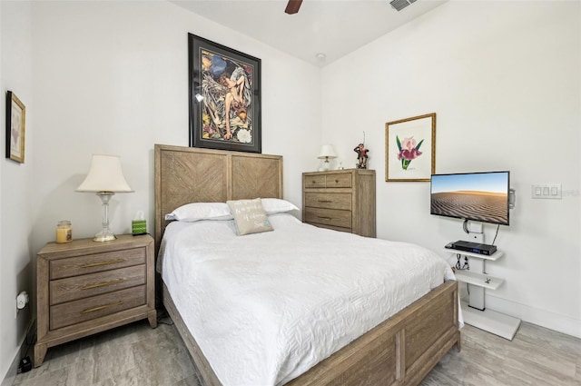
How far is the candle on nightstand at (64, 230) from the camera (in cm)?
189.3
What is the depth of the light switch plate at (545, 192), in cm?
203.1
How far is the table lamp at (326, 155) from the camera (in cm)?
352.3
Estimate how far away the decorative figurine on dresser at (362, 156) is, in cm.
325.6
